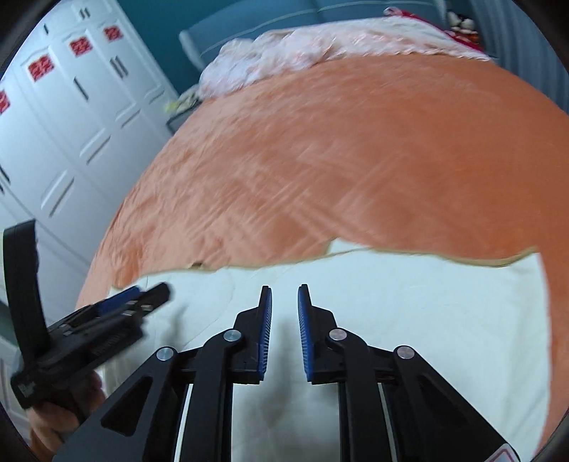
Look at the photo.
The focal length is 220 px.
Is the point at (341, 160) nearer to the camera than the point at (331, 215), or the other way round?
the point at (331, 215)

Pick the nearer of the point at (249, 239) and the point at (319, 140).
the point at (249, 239)

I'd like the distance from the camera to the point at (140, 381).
about 5.0 centimeters

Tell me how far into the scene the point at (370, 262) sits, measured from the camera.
about 17.8 centimeters

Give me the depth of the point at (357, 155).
about 30.2 centimeters

